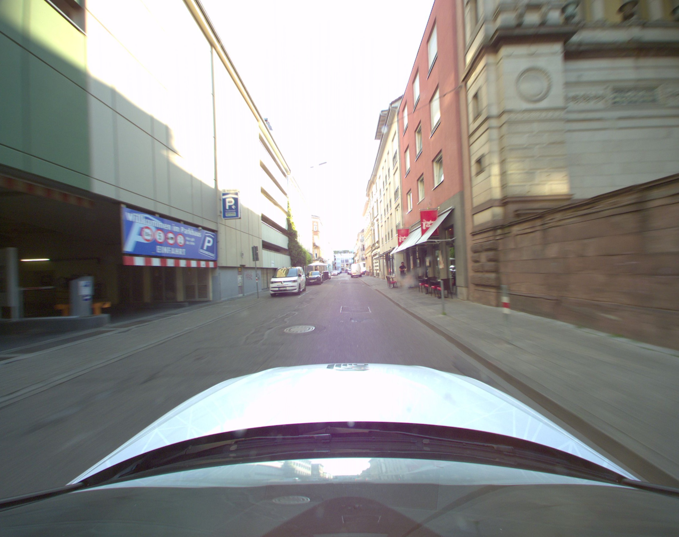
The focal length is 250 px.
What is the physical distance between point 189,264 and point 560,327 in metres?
13.5

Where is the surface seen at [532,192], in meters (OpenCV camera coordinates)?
(5.70, -2.22, 7.68)

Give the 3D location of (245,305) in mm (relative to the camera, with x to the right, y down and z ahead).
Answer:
(-4980, 1890, 12764)

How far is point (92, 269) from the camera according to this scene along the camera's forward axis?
14.5 m

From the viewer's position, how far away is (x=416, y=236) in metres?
13.6

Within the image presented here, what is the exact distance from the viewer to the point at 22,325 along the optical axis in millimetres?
7580

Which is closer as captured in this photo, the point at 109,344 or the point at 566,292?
the point at 566,292

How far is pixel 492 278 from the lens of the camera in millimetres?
7919

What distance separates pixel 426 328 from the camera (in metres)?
6.63

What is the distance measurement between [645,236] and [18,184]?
41.8 feet

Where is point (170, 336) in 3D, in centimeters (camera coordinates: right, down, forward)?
(-471, 186, 687)

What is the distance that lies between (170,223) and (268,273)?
1465 cm

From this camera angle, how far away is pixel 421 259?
15.4m

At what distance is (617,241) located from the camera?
4398 millimetres

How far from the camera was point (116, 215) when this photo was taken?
10325 millimetres

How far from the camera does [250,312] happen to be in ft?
34.1

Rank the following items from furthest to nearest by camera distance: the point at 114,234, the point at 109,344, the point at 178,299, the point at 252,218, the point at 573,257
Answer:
the point at 252,218
the point at 178,299
the point at 114,234
the point at 109,344
the point at 573,257

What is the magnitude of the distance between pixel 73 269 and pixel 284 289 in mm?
11810

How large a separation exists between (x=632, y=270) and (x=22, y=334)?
14.2 metres

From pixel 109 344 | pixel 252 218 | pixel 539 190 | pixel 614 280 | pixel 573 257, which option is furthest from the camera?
pixel 252 218

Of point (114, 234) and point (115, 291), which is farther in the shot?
point (115, 291)

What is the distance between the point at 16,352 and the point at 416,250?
54.7 ft

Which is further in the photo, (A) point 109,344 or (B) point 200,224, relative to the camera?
(B) point 200,224
